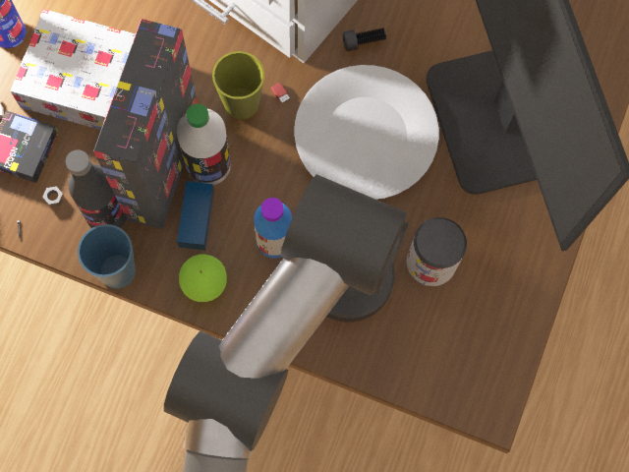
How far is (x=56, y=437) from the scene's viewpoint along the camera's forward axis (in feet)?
7.177

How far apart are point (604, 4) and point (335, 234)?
31.97 inches

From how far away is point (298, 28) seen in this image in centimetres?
161.4

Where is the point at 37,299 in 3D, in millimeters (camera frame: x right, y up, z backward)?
(-572, -131, -2267)

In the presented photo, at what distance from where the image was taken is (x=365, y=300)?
1.569 metres

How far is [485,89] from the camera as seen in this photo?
1.693 meters

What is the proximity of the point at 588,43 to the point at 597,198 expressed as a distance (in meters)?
0.489

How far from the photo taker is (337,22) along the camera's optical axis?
1.726m

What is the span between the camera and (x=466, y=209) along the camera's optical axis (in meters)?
1.647

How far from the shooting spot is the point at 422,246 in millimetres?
1515

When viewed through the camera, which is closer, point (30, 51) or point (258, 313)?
point (258, 313)

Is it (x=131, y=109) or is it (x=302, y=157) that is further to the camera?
(x=302, y=157)

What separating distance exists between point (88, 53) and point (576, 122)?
740 mm

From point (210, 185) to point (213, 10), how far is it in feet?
0.884

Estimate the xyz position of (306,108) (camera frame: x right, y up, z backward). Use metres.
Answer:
(-0.013, 0.194, -1.671)

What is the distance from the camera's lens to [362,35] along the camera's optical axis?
1.701 meters

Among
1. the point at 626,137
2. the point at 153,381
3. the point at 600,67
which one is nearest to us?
the point at 600,67
